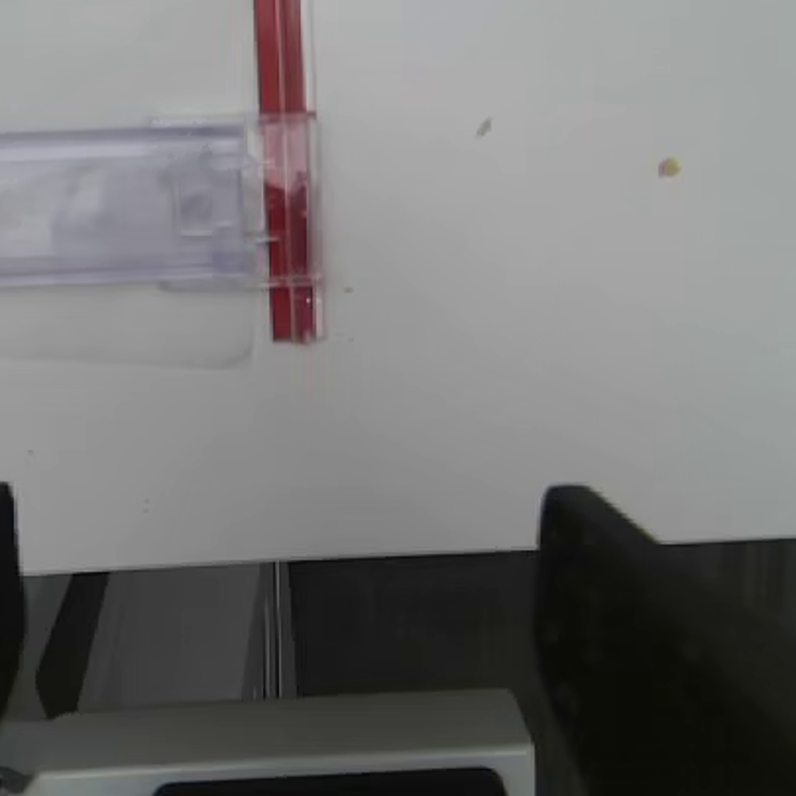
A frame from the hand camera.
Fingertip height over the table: 10.6cm
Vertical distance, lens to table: 21.4cm
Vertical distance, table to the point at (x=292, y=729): 1.6cm
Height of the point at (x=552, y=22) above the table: 0.0cm
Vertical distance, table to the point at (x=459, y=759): 2.7cm
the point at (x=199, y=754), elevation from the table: 2.2cm
